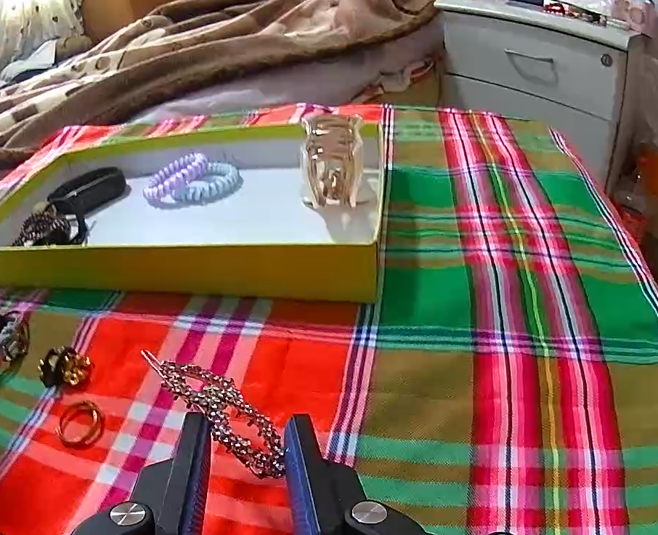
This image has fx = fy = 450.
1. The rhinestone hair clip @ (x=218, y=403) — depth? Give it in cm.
12.8 centimeters
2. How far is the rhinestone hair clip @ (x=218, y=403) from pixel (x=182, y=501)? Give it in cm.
5.6 centimeters
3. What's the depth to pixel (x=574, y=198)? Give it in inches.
10.8 inches
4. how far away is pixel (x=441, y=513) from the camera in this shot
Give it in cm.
13.0 centimeters
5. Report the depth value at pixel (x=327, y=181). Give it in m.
0.236 meters
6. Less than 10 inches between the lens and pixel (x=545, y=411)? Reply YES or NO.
YES
